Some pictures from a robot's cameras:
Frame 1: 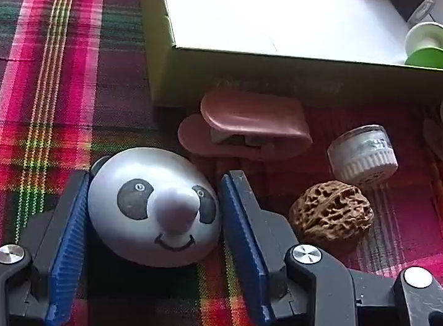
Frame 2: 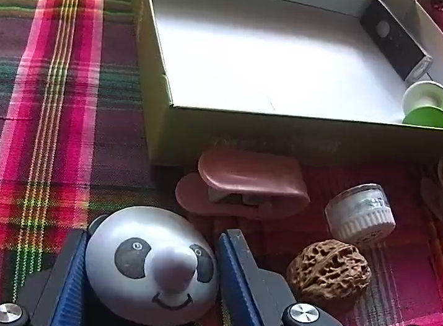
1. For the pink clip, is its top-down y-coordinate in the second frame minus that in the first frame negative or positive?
Positive
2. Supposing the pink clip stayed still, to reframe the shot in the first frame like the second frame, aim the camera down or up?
Up
